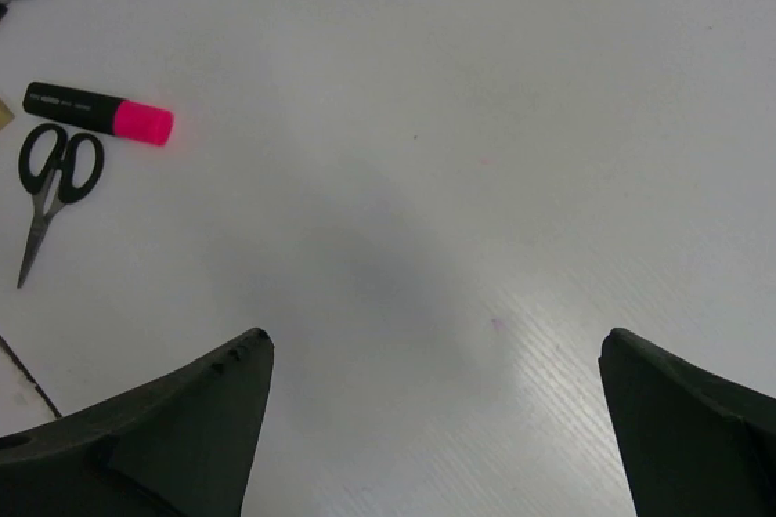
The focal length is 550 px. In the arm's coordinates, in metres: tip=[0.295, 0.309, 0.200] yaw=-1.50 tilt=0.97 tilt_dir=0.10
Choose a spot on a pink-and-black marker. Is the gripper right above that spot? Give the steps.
Pink-and-black marker: pixel (105, 114)
Where the gripper would land: (452, 333)
Error right in the image ~ -0.234 m
Error up in the image ~ 0.151 m
Image right, in the arm's axes = (cos(yaw), sin(yaw)) = (cos(-1.50), sin(-1.50)) = (0.071, -0.997)
Image up, in the arm's axes = (-sin(yaw), cos(yaw)) = (0.997, 0.071)
Move = error right * image right + error up * image up = -0.234 * (0.071, -0.997) + 0.151 * (0.997, 0.071) = (0.134, 0.244) m
Goal = tip + move = (0.295, 0.309) + (0.134, 0.244) = (0.429, 0.553) m
Distance to move = sqrt(0.134**2 + 0.244**2) = 0.278 m
Lined up (within 0.02 m)? 0.278 >= 0.02, so no
